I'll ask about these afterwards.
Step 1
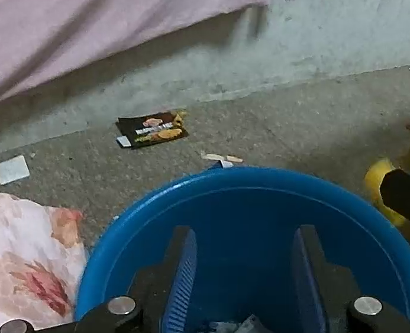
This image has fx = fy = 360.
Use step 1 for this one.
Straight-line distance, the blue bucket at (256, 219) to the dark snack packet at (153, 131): 33 inches.
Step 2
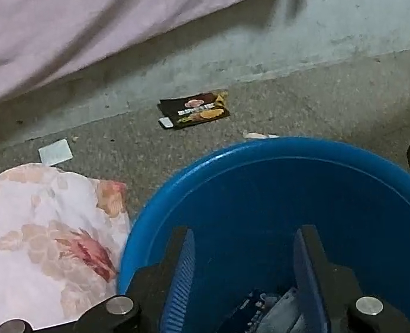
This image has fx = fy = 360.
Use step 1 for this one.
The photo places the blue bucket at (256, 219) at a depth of 14 inches.
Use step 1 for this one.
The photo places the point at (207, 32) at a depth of 44 inches.
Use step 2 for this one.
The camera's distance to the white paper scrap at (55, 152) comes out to 41 inches.
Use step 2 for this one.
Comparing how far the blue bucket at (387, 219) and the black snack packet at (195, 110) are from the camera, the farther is the black snack packet.
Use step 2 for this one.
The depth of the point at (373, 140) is 41 inches.
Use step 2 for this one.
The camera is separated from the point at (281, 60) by 50 inches.
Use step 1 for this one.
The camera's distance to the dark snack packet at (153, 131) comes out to 45 inches.
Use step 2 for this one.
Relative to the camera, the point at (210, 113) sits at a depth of 45 inches.
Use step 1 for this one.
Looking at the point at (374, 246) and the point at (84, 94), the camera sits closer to the point at (374, 246).
